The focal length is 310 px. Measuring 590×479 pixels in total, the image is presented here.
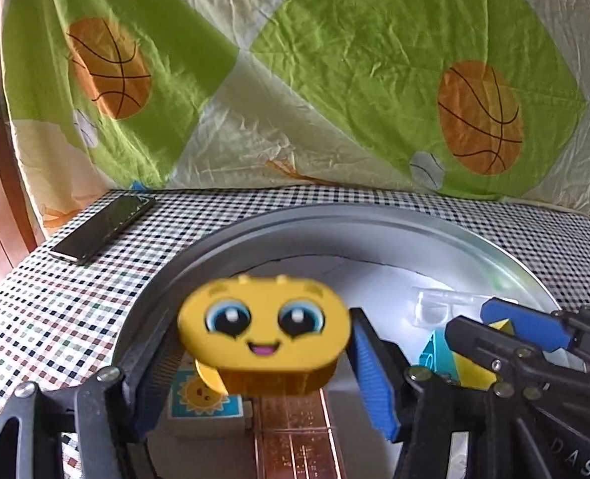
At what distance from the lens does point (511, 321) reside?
0.424 ft

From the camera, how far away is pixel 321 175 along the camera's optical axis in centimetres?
42.5

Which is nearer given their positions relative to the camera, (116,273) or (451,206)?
(116,273)

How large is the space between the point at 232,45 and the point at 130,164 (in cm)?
22.5

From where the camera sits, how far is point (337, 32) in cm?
29.2

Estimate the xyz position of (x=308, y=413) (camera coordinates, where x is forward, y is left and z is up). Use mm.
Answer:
(142, -9, -92)

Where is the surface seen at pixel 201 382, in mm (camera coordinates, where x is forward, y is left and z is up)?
(141, 47, -75)

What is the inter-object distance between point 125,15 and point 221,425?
1.492 ft

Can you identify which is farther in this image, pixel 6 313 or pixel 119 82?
pixel 119 82

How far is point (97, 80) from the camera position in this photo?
31.0 centimetres

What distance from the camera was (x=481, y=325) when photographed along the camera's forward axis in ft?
0.385

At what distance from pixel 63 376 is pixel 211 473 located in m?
0.137

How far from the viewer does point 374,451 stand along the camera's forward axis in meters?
0.136

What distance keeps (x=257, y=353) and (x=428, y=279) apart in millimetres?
213

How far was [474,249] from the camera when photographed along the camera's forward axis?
21.6cm

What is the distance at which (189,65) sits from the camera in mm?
328

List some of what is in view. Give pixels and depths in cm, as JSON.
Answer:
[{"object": "sun-picture block", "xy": [202, 399], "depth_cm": 13.2}, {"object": "round metal tray", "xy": [372, 219], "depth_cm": 25.3}, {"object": "yellow smiley-face toy", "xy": [265, 334], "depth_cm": 9.4}, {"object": "phone", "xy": [103, 229], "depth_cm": 32.9}, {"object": "copper bar", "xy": [298, 458], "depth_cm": 12.0}]

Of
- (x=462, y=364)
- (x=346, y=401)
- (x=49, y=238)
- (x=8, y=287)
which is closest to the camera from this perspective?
(x=462, y=364)
